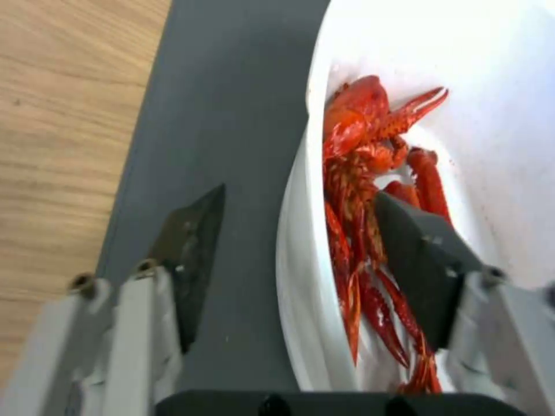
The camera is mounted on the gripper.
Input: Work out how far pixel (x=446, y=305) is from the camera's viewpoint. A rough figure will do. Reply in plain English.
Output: In camera coordinates, pixel (x=446, y=305) has a depth of 0.08 meters.
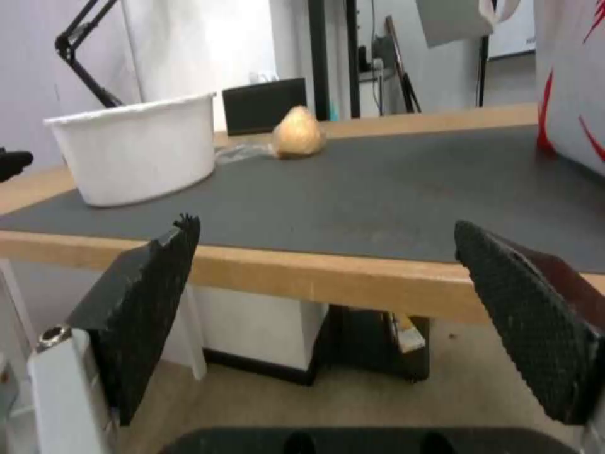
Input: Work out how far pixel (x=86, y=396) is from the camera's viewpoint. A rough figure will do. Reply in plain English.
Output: In camera coordinates, pixel (x=86, y=396) has a depth of 0.06 meters.
